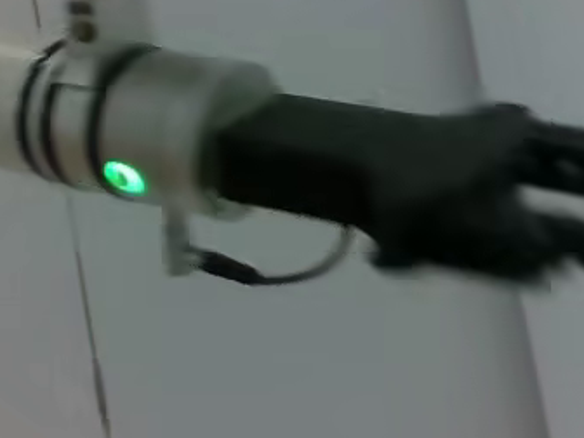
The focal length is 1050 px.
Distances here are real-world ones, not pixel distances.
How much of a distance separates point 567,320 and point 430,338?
0.11m

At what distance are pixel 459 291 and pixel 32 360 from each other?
14.08 inches

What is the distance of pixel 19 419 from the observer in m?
0.80

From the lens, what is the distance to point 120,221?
837mm

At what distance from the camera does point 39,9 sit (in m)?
0.86

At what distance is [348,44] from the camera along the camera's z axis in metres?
0.88

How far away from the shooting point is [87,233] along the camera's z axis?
83.0 centimetres

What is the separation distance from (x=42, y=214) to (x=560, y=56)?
41.5 centimetres

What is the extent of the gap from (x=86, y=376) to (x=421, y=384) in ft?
0.91

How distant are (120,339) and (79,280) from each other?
57 mm

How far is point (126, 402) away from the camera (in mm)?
821

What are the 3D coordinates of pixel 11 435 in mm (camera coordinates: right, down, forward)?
(-212, 164, 796)

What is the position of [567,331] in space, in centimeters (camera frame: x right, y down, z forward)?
(22.1, 9.0, 84.9)

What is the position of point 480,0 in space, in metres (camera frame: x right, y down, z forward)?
(0.156, -0.180, 0.874)

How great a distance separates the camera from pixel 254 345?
2.794ft

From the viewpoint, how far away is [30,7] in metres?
0.85

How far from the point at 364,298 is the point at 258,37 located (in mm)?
232

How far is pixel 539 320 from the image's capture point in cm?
87.9
